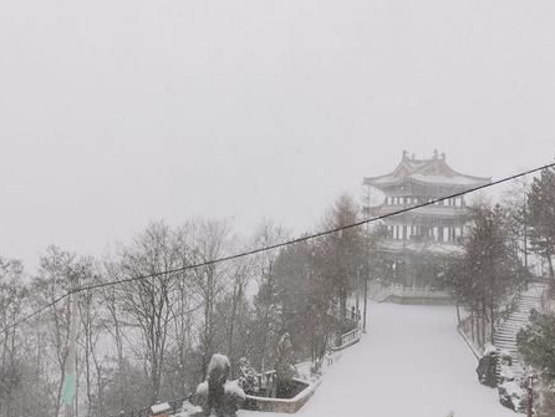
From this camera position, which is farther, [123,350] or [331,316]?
[123,350]

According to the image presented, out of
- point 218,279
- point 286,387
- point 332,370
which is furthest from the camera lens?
point 218,279

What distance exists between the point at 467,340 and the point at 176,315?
14.0 meters

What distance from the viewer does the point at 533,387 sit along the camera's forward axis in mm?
13519

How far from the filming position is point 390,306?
3910 centimetres

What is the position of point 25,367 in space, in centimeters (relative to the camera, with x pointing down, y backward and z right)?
(851, -2993, -1349)

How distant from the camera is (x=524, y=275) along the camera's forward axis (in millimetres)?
33966

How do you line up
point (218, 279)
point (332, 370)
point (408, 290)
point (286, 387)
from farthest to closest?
point (408, 290), point (218, 279), point (332, 370), point (286, 387)

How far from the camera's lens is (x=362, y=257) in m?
35.1

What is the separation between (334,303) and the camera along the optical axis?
30.0 meters

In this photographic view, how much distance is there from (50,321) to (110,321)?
2935 mm

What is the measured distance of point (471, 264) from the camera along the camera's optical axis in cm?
2821

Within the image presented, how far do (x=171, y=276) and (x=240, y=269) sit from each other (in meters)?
5.15

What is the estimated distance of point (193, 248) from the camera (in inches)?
1076

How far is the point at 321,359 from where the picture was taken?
2251cm

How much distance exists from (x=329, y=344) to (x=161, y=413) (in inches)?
530

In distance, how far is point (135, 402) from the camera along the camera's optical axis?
3230 cm

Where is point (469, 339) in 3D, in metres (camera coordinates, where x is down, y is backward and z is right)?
(6.33, -28.10, 9.34)

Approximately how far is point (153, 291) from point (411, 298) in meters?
23.3

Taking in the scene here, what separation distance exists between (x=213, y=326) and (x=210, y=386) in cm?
1040

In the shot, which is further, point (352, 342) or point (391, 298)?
point (391, 298)

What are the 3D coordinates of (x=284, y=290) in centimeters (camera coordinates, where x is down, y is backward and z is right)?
(443, -3066, 35)
